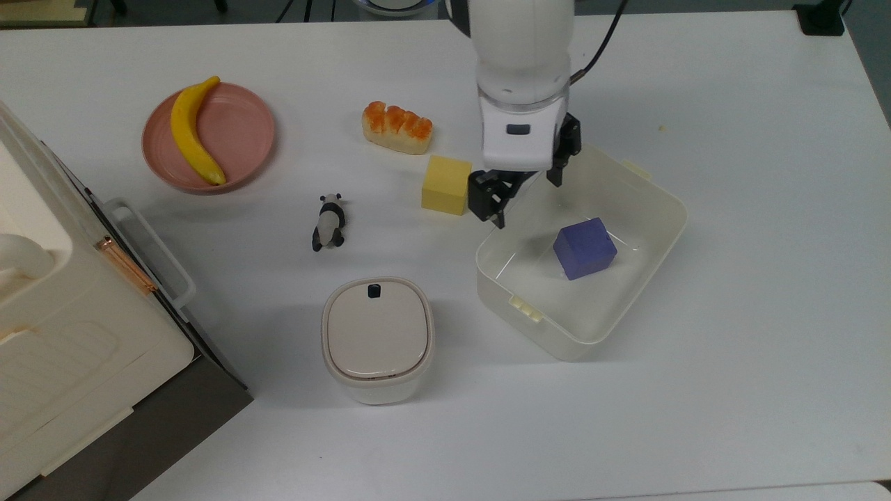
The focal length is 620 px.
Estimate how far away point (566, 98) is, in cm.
58.1
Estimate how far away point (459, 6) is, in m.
0.542
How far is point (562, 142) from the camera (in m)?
0.733
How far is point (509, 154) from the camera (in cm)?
55.7
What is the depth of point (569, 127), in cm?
68.6
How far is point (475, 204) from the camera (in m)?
0.703
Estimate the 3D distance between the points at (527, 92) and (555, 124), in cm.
4.0
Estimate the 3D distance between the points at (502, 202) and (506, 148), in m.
0.150
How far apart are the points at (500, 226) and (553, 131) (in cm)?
20.3
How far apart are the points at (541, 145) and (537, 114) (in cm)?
2.9
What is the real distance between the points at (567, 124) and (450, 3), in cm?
20.7
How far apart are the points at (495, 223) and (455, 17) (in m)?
0.258
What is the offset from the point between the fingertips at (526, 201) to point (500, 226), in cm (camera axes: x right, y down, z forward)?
-3.4, 3.2, -1.9
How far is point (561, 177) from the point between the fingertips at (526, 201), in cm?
5.1
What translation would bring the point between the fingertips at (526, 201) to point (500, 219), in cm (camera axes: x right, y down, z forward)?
-3.5, 2.4, -3.2
